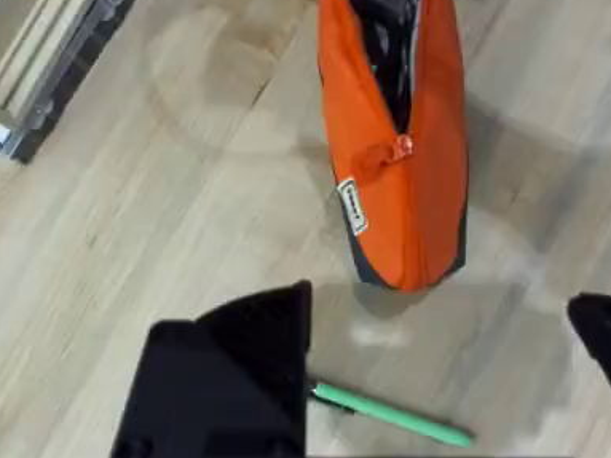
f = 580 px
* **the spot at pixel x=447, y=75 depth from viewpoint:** 14.9 inches
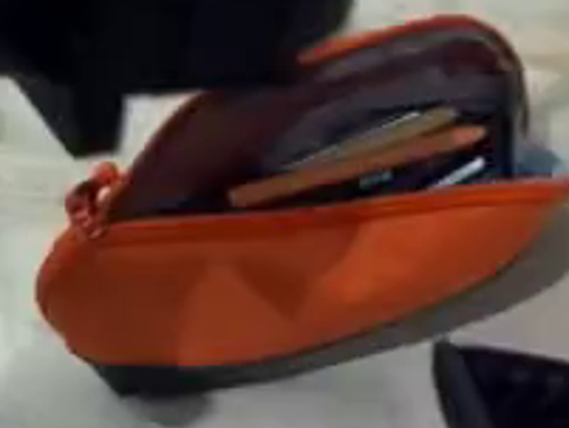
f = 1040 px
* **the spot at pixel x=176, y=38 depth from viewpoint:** 11.0 inches
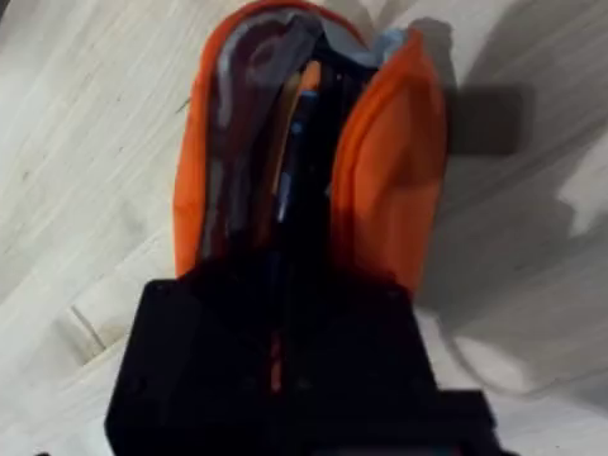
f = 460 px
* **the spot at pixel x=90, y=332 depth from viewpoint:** 14.7 inches
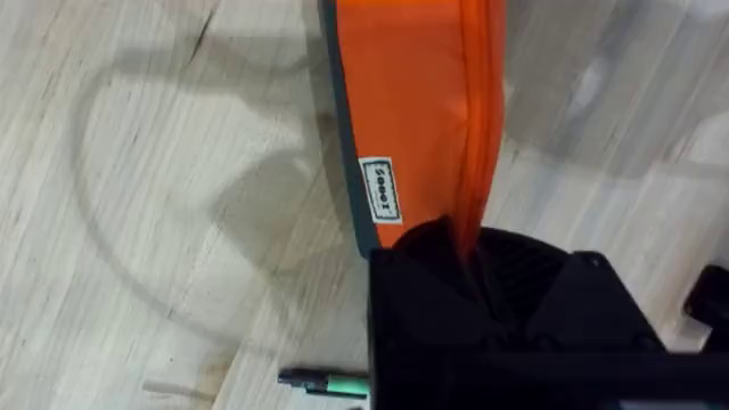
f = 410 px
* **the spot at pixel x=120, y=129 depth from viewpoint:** 9.4 inches
